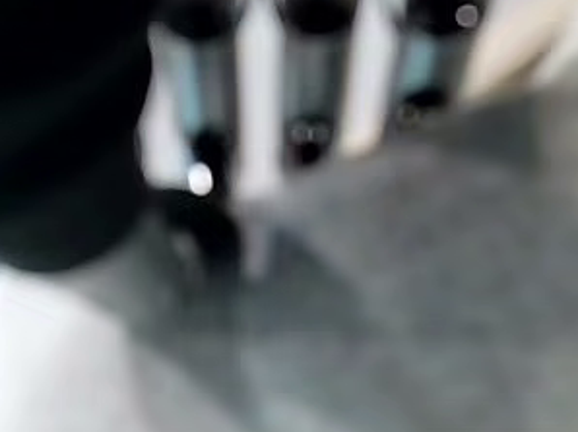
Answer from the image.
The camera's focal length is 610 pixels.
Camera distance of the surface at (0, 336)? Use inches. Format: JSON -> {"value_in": 4.4}
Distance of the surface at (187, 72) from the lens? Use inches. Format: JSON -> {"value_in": 4.2}
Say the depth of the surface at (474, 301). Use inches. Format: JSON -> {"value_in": 3.5}
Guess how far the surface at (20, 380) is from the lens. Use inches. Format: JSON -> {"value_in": 3.9}
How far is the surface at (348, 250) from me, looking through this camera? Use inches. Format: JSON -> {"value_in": 3.8}
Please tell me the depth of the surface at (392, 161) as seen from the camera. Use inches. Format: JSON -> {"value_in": 4.0}
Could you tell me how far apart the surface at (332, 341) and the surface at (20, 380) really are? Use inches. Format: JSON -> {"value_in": 2.1}
